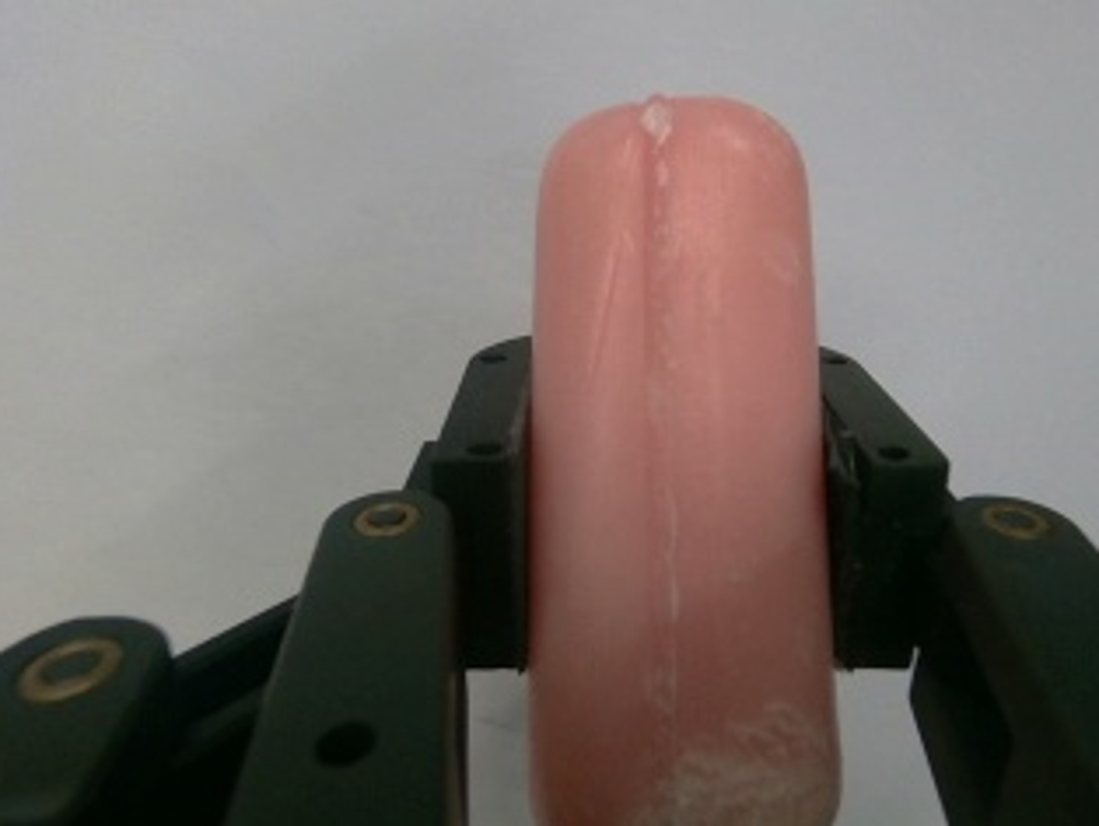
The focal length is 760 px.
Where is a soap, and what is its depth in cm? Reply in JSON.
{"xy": [677, 659], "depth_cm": 7.2}
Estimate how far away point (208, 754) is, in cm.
6.3
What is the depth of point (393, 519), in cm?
7.8
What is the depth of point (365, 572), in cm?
6.9
